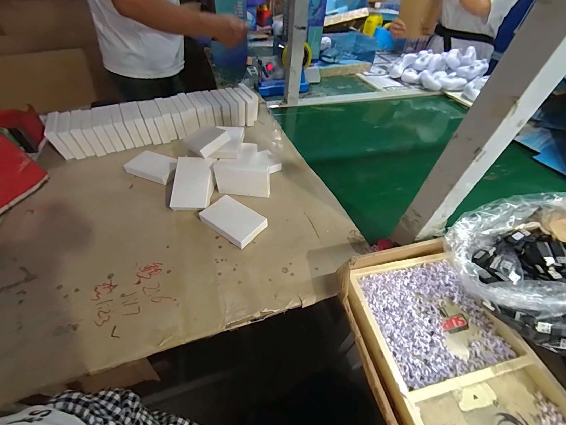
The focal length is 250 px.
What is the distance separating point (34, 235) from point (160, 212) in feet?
0.718

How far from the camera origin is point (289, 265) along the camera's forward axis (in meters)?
0.419

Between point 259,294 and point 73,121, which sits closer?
point 259,294

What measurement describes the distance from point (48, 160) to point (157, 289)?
49.4 centimetres

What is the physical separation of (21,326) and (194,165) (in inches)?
14.23

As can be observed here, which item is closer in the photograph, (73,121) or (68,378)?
(68,378)

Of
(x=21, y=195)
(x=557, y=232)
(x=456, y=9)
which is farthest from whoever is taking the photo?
(x=456, y=9)

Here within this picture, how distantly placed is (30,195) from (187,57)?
79.6cm

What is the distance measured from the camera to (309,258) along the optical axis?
0.430 meters

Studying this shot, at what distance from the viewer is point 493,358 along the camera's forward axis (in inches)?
12.74

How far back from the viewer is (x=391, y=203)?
610 millimetres

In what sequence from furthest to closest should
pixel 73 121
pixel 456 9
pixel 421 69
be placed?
pixel 456 9 > pixel 421 69 > pixel 73 121

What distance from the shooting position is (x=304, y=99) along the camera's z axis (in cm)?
90.3

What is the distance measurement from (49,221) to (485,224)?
0.783m

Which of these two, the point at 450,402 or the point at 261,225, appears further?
the point at 261,225

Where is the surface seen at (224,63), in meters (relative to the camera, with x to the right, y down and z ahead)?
(-0.267, -0.681, 1.124)

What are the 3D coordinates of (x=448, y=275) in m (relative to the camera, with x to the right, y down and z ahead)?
(0.266, 0.102, 0.394)

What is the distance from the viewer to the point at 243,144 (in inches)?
23.01

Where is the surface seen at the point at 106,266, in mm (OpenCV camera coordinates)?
(-294, 89, 408)

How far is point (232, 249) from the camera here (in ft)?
1.439

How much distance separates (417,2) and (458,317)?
4.836 feet

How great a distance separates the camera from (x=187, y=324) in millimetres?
347

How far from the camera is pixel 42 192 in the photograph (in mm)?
533
